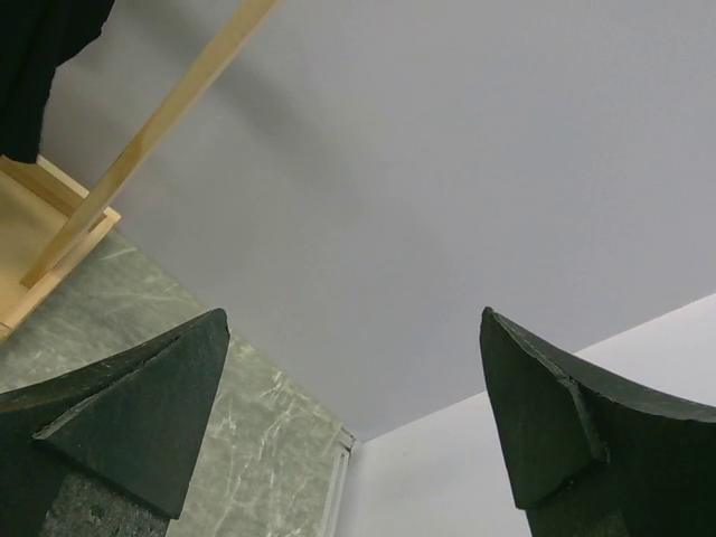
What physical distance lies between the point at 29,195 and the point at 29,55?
0.886ft

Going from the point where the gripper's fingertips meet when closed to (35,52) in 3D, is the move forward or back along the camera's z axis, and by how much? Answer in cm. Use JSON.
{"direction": "forward", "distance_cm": 22.1}

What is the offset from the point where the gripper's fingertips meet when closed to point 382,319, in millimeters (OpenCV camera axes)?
(30, 65, 539)

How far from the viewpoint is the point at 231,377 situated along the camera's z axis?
685mm

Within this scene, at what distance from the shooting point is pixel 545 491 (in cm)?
9.4

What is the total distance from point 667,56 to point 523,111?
0.150 m

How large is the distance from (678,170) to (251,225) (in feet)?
1.804

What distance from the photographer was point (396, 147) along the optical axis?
21.43 inches

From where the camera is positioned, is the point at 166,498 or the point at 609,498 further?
the point at 166,498

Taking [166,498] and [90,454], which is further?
[166,498]

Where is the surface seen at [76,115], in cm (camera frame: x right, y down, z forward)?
(-38.0, -19.7, 57.0)

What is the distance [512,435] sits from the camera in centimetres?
11.5

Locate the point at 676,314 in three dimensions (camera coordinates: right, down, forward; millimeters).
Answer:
(426, 67, 597)

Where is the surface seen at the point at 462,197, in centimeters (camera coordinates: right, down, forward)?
(12.4, -8.8, 56.6)

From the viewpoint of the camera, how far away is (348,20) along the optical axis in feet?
1.570

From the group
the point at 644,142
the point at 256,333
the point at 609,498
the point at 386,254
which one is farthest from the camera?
the point at 256,333

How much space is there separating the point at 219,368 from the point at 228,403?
0.565 meters

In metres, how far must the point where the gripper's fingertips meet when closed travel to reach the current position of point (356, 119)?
0.431

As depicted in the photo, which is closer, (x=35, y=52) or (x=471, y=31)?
(x=35, y=52)

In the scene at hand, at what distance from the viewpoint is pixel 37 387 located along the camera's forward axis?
85mm

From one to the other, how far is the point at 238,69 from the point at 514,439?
528 mm

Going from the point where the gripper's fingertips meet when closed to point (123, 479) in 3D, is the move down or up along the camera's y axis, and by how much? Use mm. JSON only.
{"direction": "down", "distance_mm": 24}

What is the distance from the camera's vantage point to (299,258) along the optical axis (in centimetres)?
65.0

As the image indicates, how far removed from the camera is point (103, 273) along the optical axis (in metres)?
0.607

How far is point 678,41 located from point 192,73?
48.0 centimetres

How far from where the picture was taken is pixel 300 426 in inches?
29.35

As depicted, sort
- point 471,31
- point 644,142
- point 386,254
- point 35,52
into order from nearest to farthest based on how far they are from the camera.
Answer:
1. point 35,52
2. point 471,31
3. point 644,142
4. point 386,254
